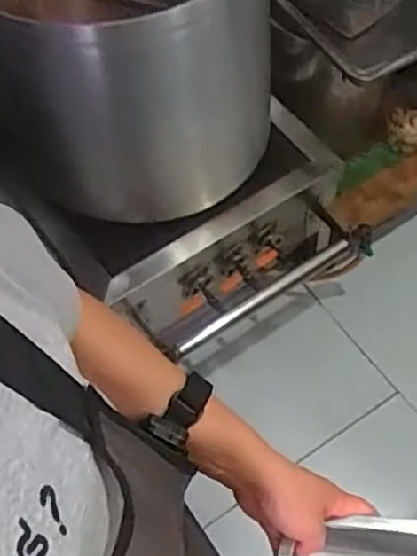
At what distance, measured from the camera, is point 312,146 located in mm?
1494

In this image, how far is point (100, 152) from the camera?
4.160 ft

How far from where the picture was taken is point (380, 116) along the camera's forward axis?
1.841 m

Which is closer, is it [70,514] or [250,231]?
[70,514]

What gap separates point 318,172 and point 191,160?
298 mm

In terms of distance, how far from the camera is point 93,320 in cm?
51.2

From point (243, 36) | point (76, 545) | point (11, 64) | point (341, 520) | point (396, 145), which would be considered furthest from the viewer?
point (396, 145)

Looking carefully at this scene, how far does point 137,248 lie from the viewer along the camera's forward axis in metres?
1.346

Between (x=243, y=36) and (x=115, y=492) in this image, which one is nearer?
(x=115, y=492)

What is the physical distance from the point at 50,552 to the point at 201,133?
113.5 cm

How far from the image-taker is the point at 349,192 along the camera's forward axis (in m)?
1.689

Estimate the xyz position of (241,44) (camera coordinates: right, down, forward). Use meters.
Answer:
(0.068, -0.441, 1.360)

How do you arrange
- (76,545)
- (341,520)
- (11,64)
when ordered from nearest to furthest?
(76,545) → (341,520) → (11,64)

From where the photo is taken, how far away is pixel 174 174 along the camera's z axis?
1.321 meters

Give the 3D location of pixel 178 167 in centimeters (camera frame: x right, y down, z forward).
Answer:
(-5.3, -20.4, 131.5)

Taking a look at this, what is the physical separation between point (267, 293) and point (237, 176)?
12.59 inches

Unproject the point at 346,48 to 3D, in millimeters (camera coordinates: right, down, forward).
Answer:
(291, -474, 1458)

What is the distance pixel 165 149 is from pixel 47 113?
209mm

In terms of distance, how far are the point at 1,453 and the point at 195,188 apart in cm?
111.8

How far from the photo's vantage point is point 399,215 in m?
1.672

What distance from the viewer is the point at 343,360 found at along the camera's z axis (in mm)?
1631

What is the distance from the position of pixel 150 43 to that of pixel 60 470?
0.970 m

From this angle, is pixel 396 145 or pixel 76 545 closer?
pixel 76 545
